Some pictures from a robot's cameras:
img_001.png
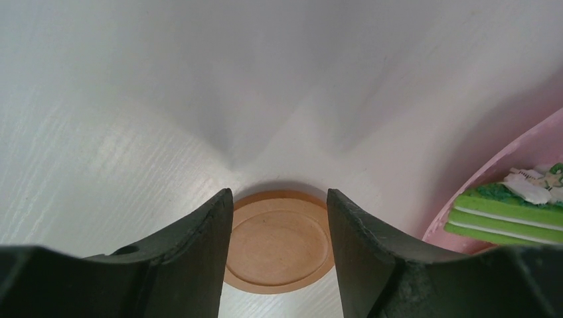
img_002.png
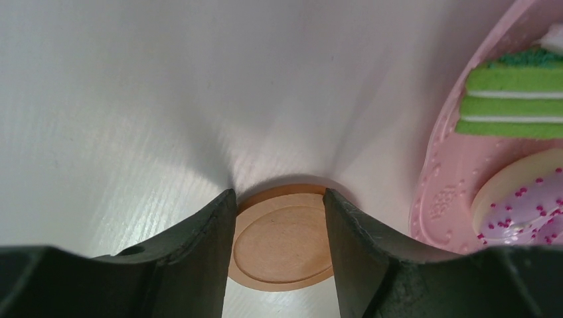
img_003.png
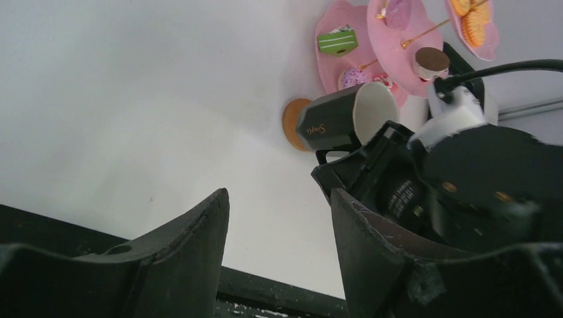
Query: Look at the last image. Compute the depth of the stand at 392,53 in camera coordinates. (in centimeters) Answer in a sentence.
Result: Measured from the camera, the stand at 392,53 is 46.2 centimeters away.
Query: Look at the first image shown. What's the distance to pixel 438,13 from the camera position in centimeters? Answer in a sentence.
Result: In camera coordinates, pixel 438,13 has a depth of 12.9 centimeters.
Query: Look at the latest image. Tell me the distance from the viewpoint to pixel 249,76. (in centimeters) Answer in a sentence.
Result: From the lens, pixel 249,76 is about 43.4 centimeters away.
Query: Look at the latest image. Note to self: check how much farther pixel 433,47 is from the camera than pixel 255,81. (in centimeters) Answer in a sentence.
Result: From the viewpoint, pixel 433,47 is farther than pixel 255,81 by approximately 7.1 centimeters.
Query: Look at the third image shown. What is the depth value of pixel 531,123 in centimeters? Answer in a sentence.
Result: Pixel 531,123 is at a depth of 89.2 centimeters.
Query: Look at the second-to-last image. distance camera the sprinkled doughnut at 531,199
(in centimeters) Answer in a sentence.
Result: The distance from the camera to the sprinkled doughnut at 531,199 comes out to 14.2 centimeters.
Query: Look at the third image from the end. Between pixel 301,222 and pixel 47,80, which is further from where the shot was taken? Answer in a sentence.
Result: Between pixel 47,80 and pixel 301,222, the object deeper in the scene is pixel 301,222.
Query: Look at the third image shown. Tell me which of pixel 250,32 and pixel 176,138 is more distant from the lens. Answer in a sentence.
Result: Between pixel 250,32 and pixel 176,138, the object deeper in the scene is pixel 250,32.
